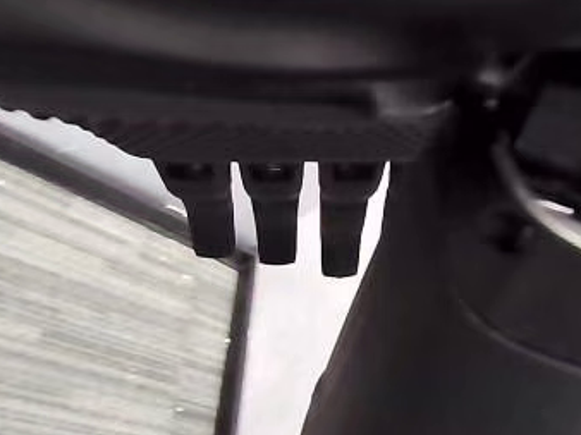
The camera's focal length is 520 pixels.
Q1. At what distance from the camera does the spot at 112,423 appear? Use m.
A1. 0.668 m.

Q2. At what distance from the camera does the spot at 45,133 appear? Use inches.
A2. 29.8 in.

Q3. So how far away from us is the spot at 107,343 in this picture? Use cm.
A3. 71.8 cm.

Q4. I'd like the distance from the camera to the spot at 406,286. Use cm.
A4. 6.5 cm.

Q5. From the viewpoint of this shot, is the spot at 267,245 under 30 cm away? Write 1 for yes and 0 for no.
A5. 1

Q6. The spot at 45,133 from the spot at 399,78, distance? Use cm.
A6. 79.0 cm.

